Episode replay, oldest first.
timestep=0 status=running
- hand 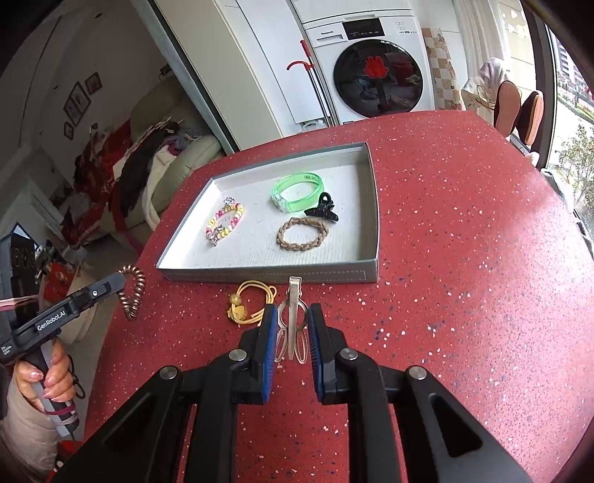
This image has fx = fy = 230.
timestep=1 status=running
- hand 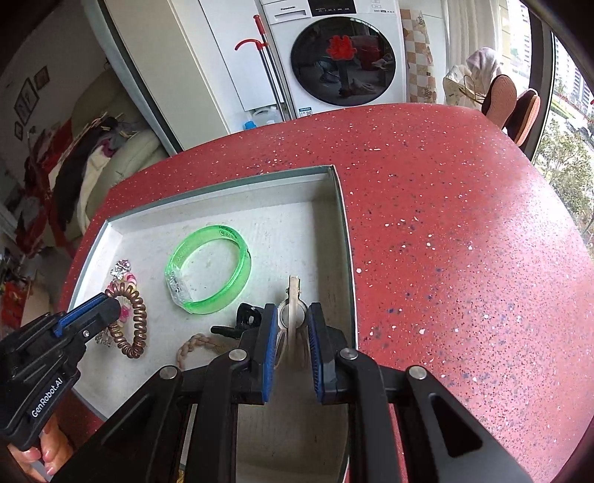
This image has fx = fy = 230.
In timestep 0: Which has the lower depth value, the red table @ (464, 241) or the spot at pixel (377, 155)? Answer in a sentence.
Comparing the red table @ (464, 241) and the spot at pixel (377, 155), the smaller distance from the camera belongs to the red table @ (464, 241).
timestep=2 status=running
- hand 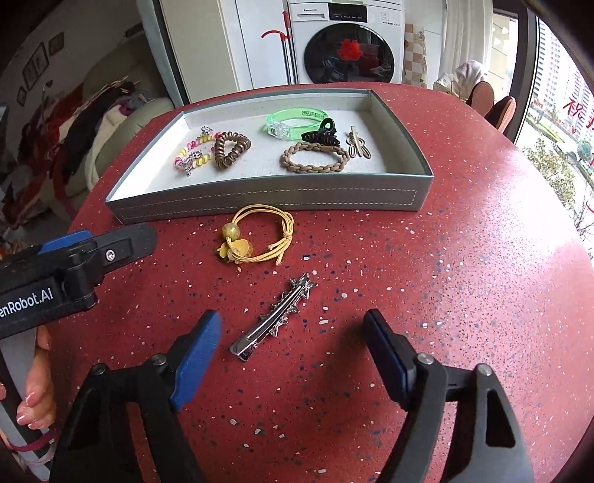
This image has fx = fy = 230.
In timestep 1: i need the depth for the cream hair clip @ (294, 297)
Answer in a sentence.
Seen from the camera, the cream hair clip @ (294, 297) lies at a depth of 129 millimetres.
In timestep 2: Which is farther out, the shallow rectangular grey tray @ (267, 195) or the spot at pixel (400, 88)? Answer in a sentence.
Seen from the camera, of the shallow rectangular grey tray @ (267, 195) and the spot at pixel (400, 88) the further one is the spot at pixel (400, 88).
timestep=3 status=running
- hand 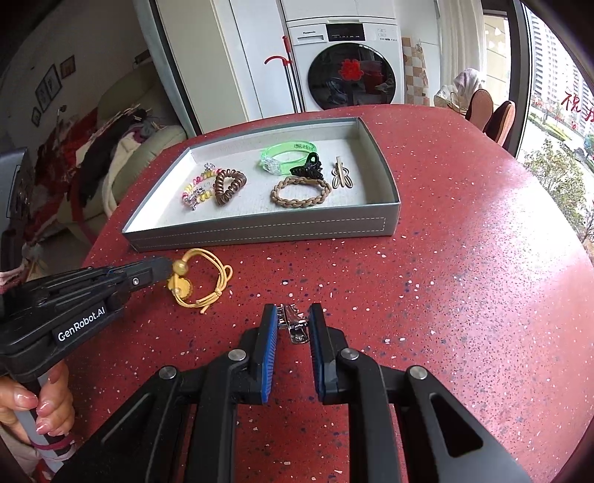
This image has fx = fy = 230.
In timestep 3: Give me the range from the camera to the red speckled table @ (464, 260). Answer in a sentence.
The z-distance from the camera to the red speckled table @ (464, 260) is 153 millimetres.
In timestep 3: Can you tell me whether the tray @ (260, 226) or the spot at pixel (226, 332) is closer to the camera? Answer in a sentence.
Weighing the tray @ (260, 226) against the spot at pixel (226, 332) for camera distance, the nearer is the spot at pixel (226, 332).
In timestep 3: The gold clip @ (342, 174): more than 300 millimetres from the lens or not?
No.
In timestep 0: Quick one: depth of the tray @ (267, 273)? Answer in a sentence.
The range from the camera to the tray @ (267, 273) is 222 millimetres.
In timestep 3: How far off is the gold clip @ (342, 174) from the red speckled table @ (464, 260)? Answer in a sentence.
A string stretched from the red speckled table @ (464, 260) to the gold clip @ (342, 174) would measure 158 millimetres.
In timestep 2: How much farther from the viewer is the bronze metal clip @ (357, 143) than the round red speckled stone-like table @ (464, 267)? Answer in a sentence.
Relative to the round red speckled stone-like table @ (464, 267), the bronze metal clip @ (357, 143) is further back by 81 millimetres.
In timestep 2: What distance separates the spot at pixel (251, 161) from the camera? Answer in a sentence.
The estimated depth of the spot at pixel (251, 161) from the camera is 214 millimetres.
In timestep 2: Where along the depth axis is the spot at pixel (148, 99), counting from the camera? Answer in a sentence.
Seen from the camera, the spot at pixel (148, 99) lies at a depth of 808 millimetres.
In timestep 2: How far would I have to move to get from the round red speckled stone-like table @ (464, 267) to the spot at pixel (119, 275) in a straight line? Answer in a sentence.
The straight-line distance between the round red speckled stone-like table @ (464, 267) and the spot at pixel (119, 275) is 280 millimetres.
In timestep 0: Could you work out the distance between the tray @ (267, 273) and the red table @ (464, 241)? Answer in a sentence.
Taking depth into account, the tray @ (267, 273) and the red table @ (464, 241) are 207 millimetres apart.
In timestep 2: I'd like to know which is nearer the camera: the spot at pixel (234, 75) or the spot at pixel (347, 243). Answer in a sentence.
Of the spot at pixel (234, 75) and the spot at pixel (347, 243), the camera is closer to the spot at pixel (347, 243).
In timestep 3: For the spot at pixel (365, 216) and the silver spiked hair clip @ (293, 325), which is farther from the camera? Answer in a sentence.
Between the silver spiked hair clip @ (293, 325) and the spot at pixel (365, 216), the one that lies farther from the camera is the spot at pixel (365, 216).
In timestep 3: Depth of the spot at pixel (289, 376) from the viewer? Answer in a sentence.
The spot at pixel (289, 376) is at a depth of 131 millimetres.
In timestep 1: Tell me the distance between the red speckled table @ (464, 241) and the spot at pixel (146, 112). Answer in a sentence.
In the real scene, the red speckled table @ (464, 241) and the spot at pixel (146, 112) are separated by 1167 millimetres, point to point.
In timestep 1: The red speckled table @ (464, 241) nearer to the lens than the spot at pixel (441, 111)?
Yes.
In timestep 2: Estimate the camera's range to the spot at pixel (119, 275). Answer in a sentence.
The spot at pixel (119, 275) is at a depth of 161 millimetres.
